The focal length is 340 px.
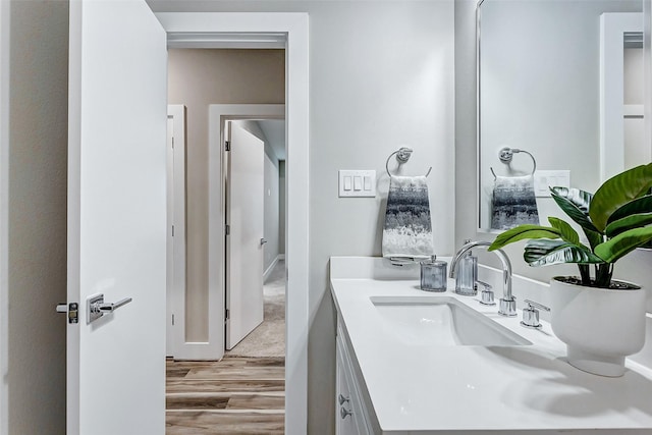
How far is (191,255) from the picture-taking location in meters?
2.58

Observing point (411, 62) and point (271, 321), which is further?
point (271, 321)

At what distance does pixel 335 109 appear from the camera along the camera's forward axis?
147cm

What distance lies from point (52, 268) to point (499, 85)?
1.57 meters

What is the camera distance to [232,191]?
108 inches

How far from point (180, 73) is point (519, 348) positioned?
2.74m

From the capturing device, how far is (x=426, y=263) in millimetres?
1292

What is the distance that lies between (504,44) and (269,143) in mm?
5200

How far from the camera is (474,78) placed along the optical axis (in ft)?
4.42

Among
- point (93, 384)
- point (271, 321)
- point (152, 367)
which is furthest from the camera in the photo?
point (271, 321)

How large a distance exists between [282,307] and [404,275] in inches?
114

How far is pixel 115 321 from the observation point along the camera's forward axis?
1070mm

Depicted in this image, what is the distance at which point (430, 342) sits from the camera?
111 centimetres

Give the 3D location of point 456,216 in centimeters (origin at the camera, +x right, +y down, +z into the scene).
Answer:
(57, 0, 149)

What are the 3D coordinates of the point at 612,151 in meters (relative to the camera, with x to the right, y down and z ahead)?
(0.61, -0.14, 0.72)

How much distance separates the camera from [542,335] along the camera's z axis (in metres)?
0.78

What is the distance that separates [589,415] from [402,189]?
3.34 feet

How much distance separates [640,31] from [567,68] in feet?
0.60

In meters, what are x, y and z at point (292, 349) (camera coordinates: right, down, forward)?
(-0.14, 0.57, 1.46)

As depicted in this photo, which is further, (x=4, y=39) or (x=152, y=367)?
(x=152, y=367)

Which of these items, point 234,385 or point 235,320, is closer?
point 234,385

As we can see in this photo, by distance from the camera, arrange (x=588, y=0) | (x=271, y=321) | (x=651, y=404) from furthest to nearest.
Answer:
(x=271, y=321), (x=588, y=0), (x=651, y=404)

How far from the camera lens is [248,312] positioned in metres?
3.03
